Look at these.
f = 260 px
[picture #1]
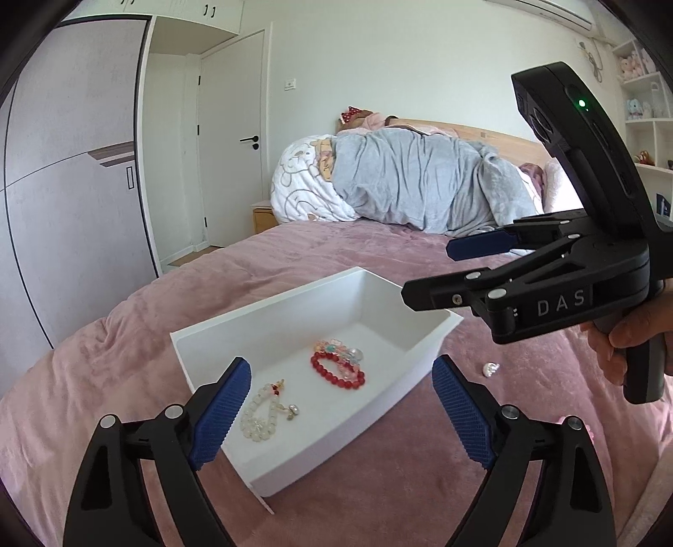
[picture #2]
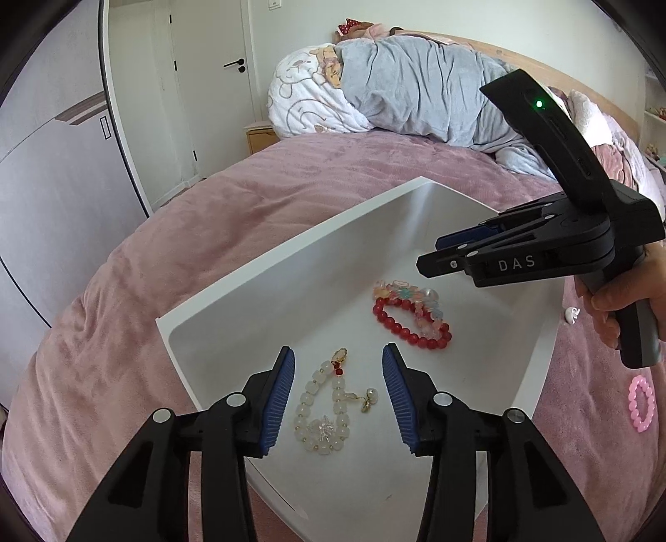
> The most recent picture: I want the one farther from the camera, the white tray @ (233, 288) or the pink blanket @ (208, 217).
pink blanket
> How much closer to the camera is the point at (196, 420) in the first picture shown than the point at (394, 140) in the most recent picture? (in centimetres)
64
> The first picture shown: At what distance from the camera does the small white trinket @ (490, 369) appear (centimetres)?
31
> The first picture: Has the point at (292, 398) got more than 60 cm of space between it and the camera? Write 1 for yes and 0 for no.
0
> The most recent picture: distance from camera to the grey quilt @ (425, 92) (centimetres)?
60
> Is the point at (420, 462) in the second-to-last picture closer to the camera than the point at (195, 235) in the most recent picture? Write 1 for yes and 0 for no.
1
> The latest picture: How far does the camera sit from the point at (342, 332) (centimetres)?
24
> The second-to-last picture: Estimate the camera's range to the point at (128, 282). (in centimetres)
121
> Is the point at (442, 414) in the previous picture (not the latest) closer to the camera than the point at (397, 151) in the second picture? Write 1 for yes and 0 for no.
1
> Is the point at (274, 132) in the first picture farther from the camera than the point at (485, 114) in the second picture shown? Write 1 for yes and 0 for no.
1
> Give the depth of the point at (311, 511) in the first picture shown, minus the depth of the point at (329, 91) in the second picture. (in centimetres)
-46
